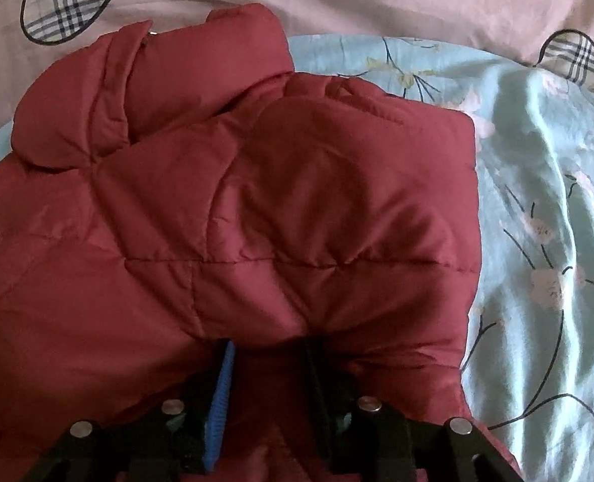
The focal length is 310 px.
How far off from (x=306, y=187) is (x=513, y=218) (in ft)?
0.46

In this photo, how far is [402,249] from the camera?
0.10 meters

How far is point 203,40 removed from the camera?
0.17 meters

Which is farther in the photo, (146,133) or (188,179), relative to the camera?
(146,133)

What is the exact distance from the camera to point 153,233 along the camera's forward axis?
0.12 metres

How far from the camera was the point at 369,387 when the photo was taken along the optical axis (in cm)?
9.3

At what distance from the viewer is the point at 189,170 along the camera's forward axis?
0.406 ft

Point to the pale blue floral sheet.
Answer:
(562,236)

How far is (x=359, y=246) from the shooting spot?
0.10 meters

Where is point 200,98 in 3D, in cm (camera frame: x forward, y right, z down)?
(18.2, -6.1, -9.5)

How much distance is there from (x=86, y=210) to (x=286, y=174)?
0.10 m

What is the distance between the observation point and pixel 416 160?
110mm

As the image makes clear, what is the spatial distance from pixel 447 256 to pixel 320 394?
6.4 centimetres

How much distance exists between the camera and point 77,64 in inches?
7.06

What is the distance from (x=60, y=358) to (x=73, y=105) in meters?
0.20

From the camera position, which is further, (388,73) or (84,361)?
(388,73)

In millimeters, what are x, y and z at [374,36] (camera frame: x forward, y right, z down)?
(250, 81, -202)

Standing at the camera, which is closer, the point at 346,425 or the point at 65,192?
the point at 346,425

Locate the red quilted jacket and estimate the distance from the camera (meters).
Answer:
(239, 225), 0.116 meters
